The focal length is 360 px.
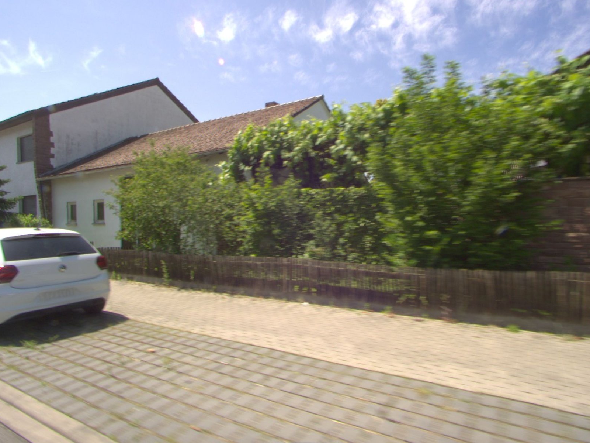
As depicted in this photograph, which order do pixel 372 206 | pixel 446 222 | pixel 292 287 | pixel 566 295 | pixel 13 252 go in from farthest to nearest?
pixel 372 206, pixel 292 287, pixel 446 222, pixel 13 252, pixel 566 295

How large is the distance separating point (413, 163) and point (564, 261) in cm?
303

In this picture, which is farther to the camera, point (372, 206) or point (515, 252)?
point (372, 206)

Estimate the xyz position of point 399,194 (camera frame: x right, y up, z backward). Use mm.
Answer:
(1760, 432, -6083)

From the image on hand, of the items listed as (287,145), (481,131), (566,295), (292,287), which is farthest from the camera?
(287,145)

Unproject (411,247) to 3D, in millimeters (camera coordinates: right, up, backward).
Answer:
(1937, -412, -5968)

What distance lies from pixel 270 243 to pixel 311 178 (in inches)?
95.9

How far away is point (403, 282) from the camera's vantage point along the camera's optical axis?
19.2 feet

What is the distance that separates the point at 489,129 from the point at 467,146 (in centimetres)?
68

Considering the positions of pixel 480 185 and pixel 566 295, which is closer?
pixel 566 295

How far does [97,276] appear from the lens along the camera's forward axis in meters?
5.80

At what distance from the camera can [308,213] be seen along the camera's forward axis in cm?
831

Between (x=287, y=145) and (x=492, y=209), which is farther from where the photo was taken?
(x=287, y=145)

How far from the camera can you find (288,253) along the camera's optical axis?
7.84m

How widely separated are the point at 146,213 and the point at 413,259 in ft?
22.4

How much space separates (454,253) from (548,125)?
2.72 metres

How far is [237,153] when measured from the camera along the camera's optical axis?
9867mm

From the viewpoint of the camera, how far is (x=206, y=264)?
8175 millimetres

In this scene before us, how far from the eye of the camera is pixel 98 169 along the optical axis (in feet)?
47.6

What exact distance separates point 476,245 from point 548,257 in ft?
3.78

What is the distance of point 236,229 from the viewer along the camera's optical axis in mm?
7911

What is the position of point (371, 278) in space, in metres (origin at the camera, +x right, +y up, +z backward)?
(1.30, -0.94, -6.12)

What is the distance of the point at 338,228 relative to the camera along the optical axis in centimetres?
802
